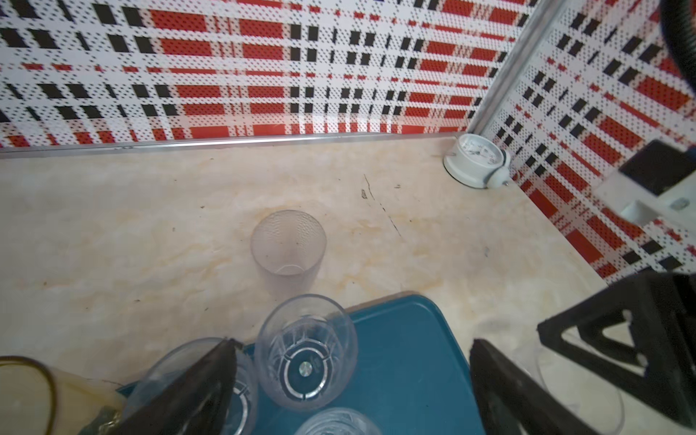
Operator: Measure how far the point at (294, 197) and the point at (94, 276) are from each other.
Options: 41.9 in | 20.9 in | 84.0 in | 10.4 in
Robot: 10.4 in
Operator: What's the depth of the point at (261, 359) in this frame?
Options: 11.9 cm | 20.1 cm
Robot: 20.1 cm
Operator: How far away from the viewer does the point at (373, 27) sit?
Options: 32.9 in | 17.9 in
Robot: 17.9 in
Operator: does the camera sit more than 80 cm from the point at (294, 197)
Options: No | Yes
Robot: No
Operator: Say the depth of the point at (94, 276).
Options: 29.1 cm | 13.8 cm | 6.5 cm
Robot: 29.1 cm
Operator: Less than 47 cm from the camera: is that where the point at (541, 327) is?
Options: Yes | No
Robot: Yes
